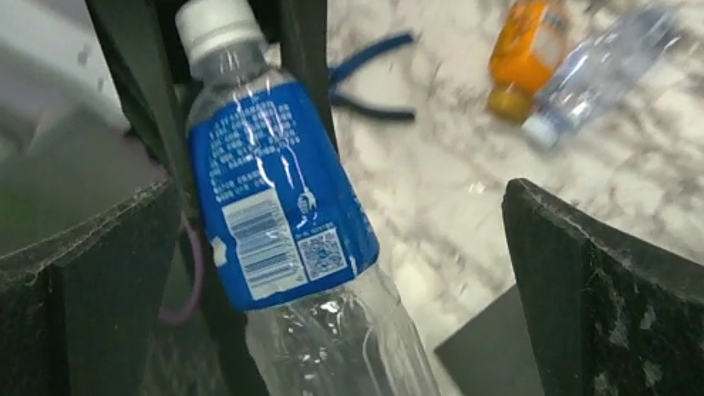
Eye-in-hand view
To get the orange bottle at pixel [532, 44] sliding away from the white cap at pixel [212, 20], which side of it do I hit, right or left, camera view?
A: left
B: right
A
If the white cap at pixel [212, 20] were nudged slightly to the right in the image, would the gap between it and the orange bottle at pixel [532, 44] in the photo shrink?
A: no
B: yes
B
